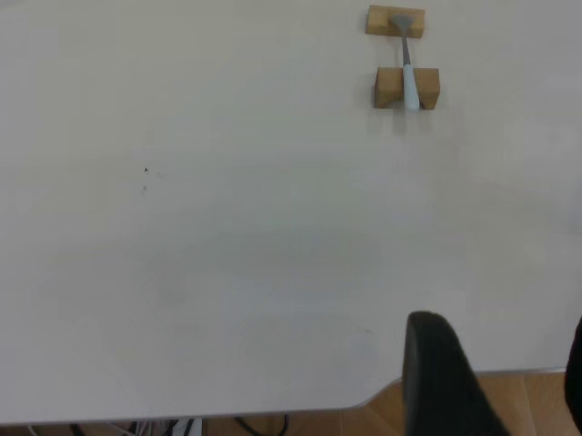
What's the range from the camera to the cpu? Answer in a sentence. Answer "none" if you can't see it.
none
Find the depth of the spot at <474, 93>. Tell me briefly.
58.2 cm from the camera.
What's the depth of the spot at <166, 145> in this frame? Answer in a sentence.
I'd estimate 56.2 cm.
